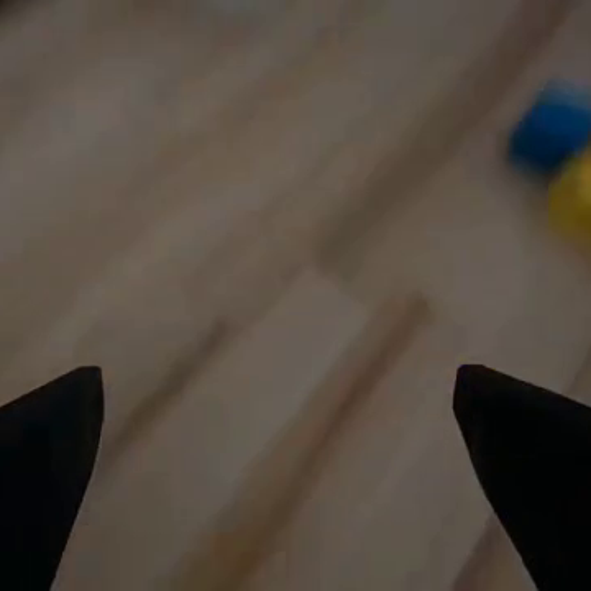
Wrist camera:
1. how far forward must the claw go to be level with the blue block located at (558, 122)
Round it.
20 centimetres.
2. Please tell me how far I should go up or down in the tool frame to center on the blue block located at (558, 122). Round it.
Up: 5 centimetres.
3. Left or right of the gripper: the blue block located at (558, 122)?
Right.
